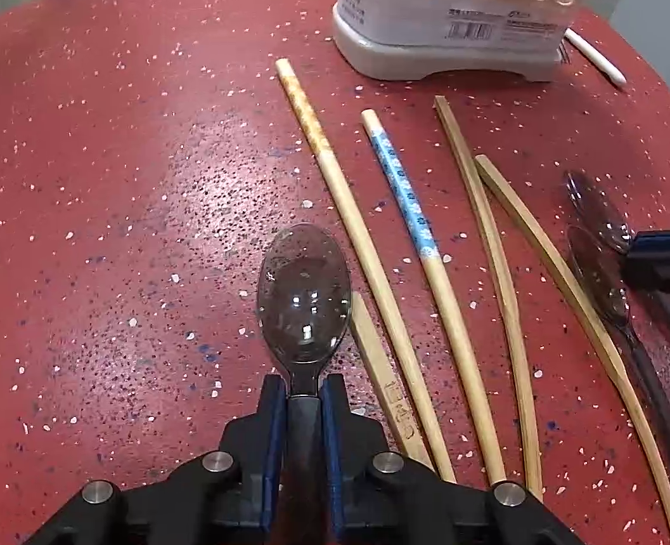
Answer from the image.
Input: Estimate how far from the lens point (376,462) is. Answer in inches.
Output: 3.1 in
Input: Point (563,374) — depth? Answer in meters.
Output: 0.136 m
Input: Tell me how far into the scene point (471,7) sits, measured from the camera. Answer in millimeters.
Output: 163 mm
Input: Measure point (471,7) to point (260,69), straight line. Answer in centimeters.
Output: 12.6 cm
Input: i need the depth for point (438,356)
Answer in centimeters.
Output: 13.7 cm
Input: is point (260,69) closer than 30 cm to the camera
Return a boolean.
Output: true
